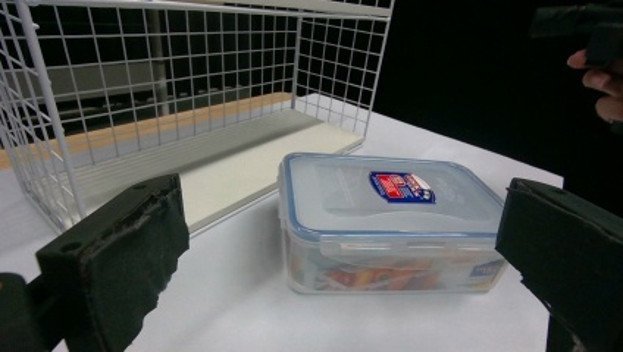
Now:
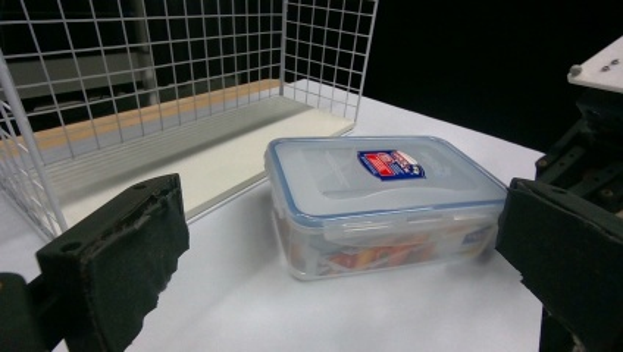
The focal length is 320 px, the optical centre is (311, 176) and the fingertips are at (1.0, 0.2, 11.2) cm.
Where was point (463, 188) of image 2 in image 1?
[474, 218]
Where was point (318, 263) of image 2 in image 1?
[316, 277]
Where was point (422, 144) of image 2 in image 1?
[440, 169]
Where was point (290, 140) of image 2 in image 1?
[304, 154]
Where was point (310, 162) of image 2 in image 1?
[321, 177]
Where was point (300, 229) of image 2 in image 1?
[299, 242]
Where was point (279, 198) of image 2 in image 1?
[283, 210]
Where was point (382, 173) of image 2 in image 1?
[390, 195]
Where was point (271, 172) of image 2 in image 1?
[281, 184]
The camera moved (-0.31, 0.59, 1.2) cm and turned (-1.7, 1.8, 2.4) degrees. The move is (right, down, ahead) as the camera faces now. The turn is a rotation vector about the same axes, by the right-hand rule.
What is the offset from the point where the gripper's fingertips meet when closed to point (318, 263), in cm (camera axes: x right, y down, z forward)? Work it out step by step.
Same point in image 1: (316, 277)
Lens distortion: small
Corrected for the turn = (316, 277) rotated by (1.7, -1.8, -2.4) degrees = (310, 267)
Disparity in x = 310 - 318 = -8 px, too small to triangulate
Depth by eye: about 23.2 cm
Right of the camera = (x - centre x) * depth / focal length = (318 - 311) * 23.2 / 320 = 0.5 cm
Down from the camera = (y - centre y) * depth / focal length = (263 - 176) * 23.2 / 320 = 6.3 cm
From the fingertips = (right, down, depth) - fingertips = (0.5, 6.3, 23.2) - (1.0, 0.2, 11.2) = (-0.5, 6.1, 12.0) cm
Would closing now pinch that exact spot? no
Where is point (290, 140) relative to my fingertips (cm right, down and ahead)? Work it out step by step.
Same point in image 1: (304, 154)
Lens distortion: small
Corrected for the turn = (304, 154) rotated by (1.7, -1.8, -2.4) degrees = (293, 145)
Disparity in y = 145 - 140 = 5 px, too small to triangulate
Depth by eye: about 29.8 cm
Right of the camera = (x - centre x) * depth / focal length = (290 - 311) * 29.8 / 320 = -2.0 cm
Down from the camera = (y - centre y) * depth / focal length = (140 - 176) * 29.8 / 320 = -3.4 cm
From the fingertips = (right, down, depth) - fingertips = (-2.0, -3.4, 29.8) - (1.0, 0.2, 11.2) = (-3.0, -3.6, 18.6) cm
Would closing now pinch that exact spot? no
